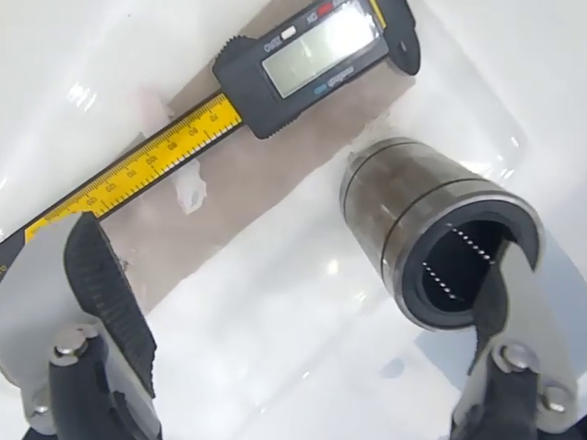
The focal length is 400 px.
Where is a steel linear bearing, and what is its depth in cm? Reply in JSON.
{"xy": [427, 220], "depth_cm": 11.6}
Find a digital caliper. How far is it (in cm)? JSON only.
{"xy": [303, 67], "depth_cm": 14.2}
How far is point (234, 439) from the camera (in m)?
0.238
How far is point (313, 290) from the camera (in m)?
0.203
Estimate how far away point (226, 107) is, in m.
0.151
